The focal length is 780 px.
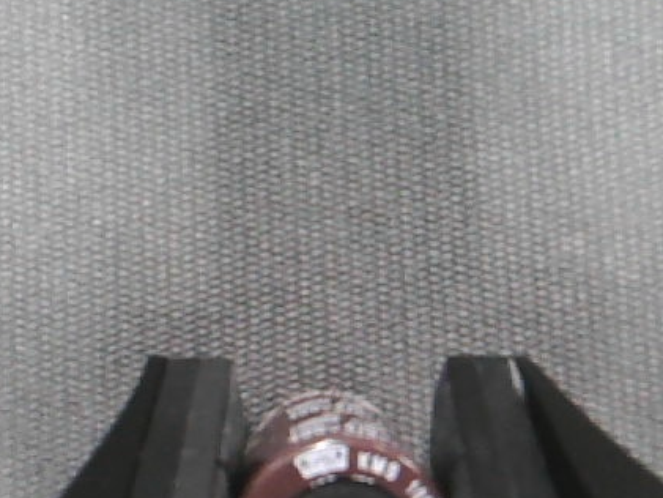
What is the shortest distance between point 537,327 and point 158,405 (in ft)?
0.257

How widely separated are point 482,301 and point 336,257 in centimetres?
2.9

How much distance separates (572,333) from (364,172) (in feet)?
0.162

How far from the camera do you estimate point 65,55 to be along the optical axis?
151mm

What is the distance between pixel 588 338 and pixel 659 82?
0.165ft

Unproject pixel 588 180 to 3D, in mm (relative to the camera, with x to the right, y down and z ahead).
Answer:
(49, -13, 147)

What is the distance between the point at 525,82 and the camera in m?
0.148

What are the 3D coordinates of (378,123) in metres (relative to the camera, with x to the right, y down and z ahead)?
(0.009, -0.024, 0.149)

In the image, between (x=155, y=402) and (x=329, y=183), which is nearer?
(x=155, y=402)

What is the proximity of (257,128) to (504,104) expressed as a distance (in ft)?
0.157

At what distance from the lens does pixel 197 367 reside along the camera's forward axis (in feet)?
0.341

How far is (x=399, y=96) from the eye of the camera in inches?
5.86

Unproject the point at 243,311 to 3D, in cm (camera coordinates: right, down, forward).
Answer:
(-1.7, 1.2, 14.9)

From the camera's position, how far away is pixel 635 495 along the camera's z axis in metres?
0.078

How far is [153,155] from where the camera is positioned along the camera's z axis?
151 millimetres

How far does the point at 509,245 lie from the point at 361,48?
0.047 m

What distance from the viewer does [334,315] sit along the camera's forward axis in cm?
14.8

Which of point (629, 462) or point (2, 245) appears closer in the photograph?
point (629, 462)

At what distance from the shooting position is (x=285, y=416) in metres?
0.117

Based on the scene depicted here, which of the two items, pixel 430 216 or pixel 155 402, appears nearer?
pixel 155 402

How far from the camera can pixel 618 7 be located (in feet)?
0.484
